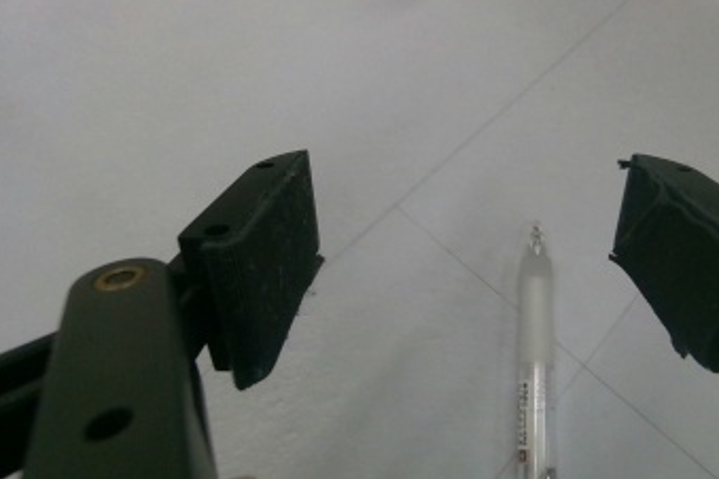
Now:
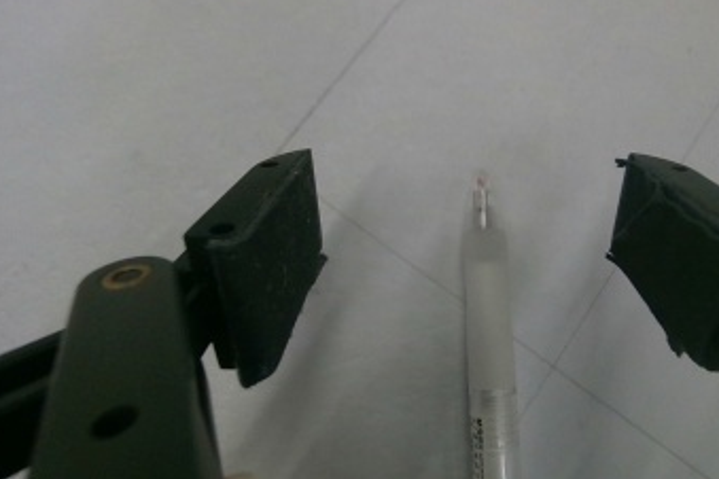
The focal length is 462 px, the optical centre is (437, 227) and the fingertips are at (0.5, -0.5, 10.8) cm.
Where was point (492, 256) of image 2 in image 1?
[540, 273]
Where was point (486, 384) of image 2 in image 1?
[532, 362]
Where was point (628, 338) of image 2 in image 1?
[653, 345]
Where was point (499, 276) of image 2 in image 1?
[545, 286]
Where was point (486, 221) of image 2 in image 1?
[540, 251]
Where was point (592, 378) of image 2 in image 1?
[617, 377]
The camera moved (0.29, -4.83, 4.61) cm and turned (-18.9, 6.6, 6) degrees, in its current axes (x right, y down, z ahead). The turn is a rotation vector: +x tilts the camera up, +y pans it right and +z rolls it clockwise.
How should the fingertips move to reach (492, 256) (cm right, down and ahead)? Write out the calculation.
Same point in image 1: (540, 273)
Lens distortion: small
With the camera's turn undone = (540, 273) rotated by (18.9, -6.6, -6) degrees = (483, 111)
Shift in y = 111 - 256 = -145 px
Pixels from centre = 111 - 227 = -116 px
Depth = (focal length × move down - pixels from centre × move ahead) / shift = (462 × (-4.83) - (-116) × 4.61) / (-145) = (-2231.46 - (-534.76)) / (-145) = -1696.7 / (-145) = 11.7 cm
Right of the camera = (x - centre x) × depth / focal length = (492 - 437) × 11.7 / 462 = 1.4 cm
Down from the camera = (y - centre y) × depth / focal length = (256 - 227) × 11.7 / 462 = 0.7 cm
From the fingertips = (right, down, depth) - fingertips = (1.4, 0.7, 11.7) - (0.5, -0.5, 10.8) = (0.9, 1.2, 0.9) cm
Would closing now pinch that exact spot? maybe
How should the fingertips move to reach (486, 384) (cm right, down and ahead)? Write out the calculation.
Same point in image 1: (532, 362)
Lens distortion: small
With the camera's turn undone = (532, 362) rotated by (18.9, -6.6, -6) degrees = (480, 198)
Shift in y = 198 - 384 = -186 px
Pixels from centre = 198 - 227 = -29 px
Depth = (focal length × move down - pixels from centre × move ahead) / shift = (462 × (-4.83) - (-29) × 4.61) / (-186) = (-2231.46 - (-133.69)) / (-186) = -2097.77 / (-186) = 11.3 cm
Right of the camera = (x - centre x) × depth / focal length = (486 - 437) × 11.3 / 462 = 1.2 cm
Down from the camera = (y - centre y) × depth / focal length = (384 - 227) × 11.3 / 462 = 3.8 cm
From the fingertips = (right, down, depth) - fingertips = (1.2, 3.8, 11.3) - (0.5, -0.5, 10.8) = (0.7, 4.3, 0.5) cm
Would closing now pinch that exact spot? no
